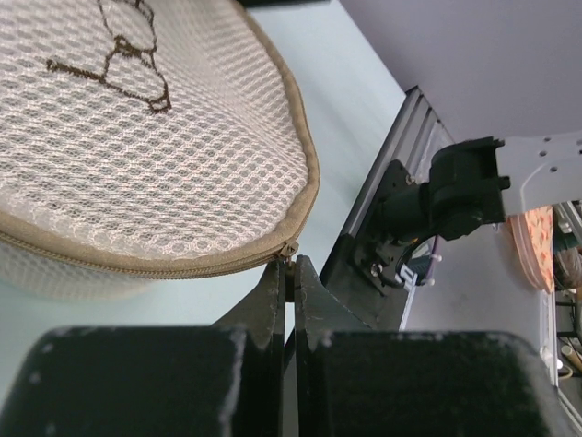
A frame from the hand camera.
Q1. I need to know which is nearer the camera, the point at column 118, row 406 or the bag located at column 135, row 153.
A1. the point at column 118, row 406

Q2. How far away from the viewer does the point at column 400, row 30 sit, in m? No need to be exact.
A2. about 0.59 metres

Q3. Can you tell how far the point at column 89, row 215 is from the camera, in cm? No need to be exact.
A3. about 10 centimetres

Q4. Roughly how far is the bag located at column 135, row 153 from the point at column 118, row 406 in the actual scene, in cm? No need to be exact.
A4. about 10 centimetres

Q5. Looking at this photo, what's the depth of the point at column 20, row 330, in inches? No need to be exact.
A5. about 8 inches

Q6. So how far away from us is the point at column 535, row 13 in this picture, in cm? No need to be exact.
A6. about 51 centimetres

